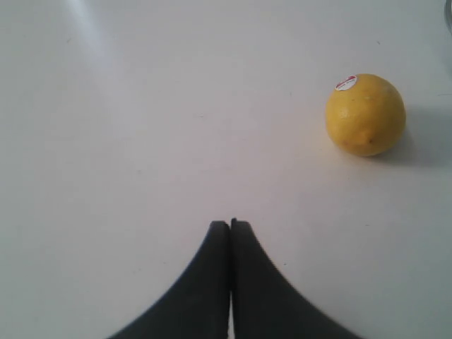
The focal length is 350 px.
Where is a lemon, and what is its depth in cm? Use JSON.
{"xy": [365, 115], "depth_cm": 23.5}
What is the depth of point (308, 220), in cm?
23.9
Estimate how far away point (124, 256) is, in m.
0.23
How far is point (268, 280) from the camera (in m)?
0.08
